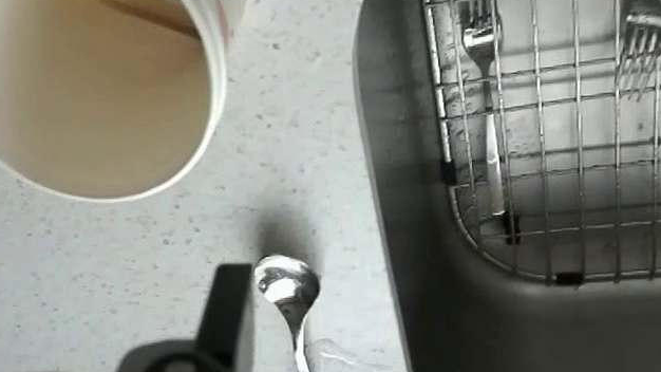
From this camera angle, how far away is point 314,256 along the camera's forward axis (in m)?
0.391

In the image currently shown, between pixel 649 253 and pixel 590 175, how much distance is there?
0.286 ft

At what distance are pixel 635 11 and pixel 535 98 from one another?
8.9 cm

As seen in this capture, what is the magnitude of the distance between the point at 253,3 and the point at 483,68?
0.276 m

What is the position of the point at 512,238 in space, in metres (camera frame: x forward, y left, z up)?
(0.630, -0.147, -0.043)

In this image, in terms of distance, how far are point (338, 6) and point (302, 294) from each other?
148 mm

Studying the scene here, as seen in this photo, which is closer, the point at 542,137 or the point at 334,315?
the point at 334,315

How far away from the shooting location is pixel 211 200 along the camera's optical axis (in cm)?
38.1

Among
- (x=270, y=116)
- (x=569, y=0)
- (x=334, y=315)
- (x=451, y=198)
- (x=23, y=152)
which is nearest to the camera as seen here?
(x=23, y=152)

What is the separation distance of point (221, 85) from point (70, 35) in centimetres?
6.4

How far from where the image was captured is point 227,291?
0.460ft

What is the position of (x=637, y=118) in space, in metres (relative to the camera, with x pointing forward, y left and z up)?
(0.572, -0.224, 0.049)

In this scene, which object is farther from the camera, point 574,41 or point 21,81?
point 574,41

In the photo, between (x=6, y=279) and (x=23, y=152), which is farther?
(x=6, y=279)

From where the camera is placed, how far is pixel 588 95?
56.6 centimetres

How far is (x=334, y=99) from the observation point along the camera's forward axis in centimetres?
34.4

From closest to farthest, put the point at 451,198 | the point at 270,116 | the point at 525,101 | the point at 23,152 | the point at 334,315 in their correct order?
the point at 23,152 < the point at 270,116 < the point at 334,315 < the point at 525,101 < the point at 451,198

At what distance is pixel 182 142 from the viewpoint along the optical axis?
23.7cm

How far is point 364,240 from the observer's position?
0.382 metres

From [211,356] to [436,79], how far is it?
46.6 centimetres

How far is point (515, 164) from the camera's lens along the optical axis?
60.2cm

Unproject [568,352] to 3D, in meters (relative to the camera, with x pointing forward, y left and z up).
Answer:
(0.596, -0.183, -0.128)

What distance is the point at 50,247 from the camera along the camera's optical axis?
409 mm
